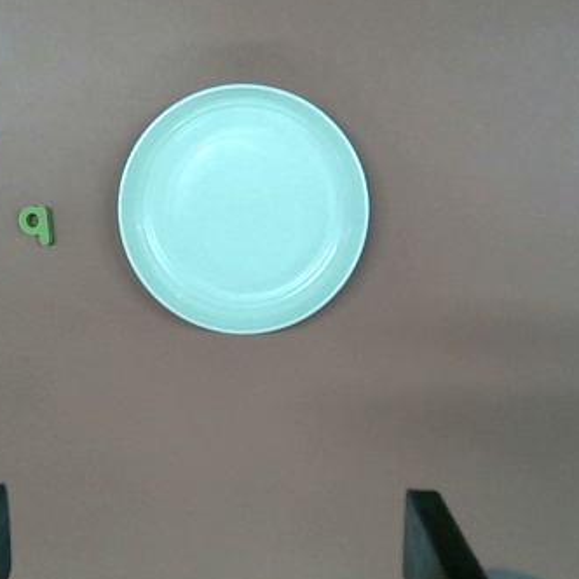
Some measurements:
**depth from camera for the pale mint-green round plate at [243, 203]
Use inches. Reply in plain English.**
The camera sees the pale mint-green round plate at [243, 203] at a depth of 21.9 in.

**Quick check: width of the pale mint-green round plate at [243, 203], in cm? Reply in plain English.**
Edge to edge, the pale mint-green round plate at [243, 203] spans 20.0 cm.

